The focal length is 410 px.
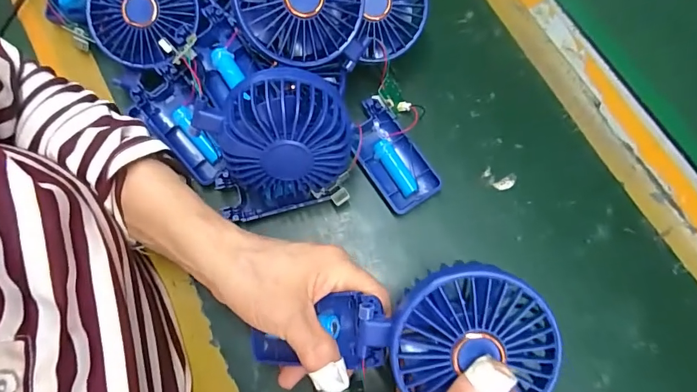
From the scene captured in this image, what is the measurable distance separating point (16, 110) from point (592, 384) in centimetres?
43.2

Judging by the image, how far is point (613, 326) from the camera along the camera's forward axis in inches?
12.27

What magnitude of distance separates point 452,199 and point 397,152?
0.06 meters

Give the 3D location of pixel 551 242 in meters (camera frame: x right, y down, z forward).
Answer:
(0.158, 0.037, 0.322)

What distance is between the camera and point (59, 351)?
0.19 meters

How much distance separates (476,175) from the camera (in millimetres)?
338

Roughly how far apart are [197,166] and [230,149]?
89mm

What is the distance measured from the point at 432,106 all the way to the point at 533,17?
128 millimetres

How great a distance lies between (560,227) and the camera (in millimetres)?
324

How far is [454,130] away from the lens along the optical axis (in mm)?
347

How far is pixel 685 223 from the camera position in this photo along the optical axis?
0.32 m

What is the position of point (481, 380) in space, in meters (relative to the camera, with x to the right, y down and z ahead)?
(0.064, 0.089, 0.200)

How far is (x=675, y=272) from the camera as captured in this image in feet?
1.04

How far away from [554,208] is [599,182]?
0.147 feet

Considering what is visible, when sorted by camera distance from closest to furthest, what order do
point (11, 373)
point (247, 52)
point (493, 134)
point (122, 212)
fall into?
point (11, 373), point (122, 212), point (247, 52), point (493, 134)

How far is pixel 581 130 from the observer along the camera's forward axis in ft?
1.13

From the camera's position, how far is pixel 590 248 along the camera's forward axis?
321 mm

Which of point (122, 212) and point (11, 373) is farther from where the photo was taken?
point (122, 212)

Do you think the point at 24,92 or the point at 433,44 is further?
the point at 433,44

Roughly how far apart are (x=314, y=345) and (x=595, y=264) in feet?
0.76

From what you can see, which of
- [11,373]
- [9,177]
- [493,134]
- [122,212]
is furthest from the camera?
[493,134]

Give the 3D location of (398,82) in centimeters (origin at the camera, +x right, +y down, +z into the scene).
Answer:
(4.2, -9.7, 35.1)

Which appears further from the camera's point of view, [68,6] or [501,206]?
[68,6]
